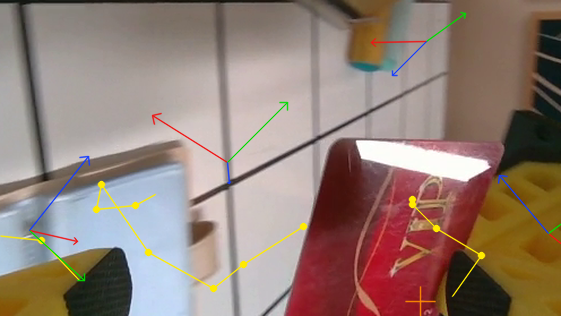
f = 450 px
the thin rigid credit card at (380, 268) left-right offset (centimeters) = right: 2.3
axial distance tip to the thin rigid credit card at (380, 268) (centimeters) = 1.1
